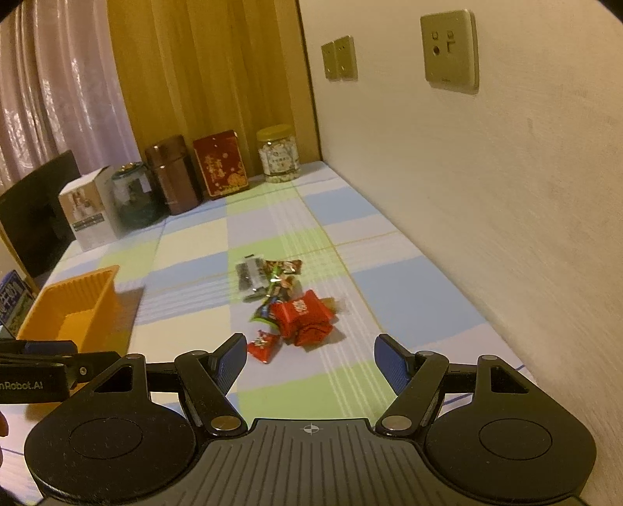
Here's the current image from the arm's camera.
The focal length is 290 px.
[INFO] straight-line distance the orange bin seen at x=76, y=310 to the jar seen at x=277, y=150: 58.8 centimeters
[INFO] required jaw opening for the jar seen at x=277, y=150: 9.6 centimeters
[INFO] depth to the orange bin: 43.4 centimeters
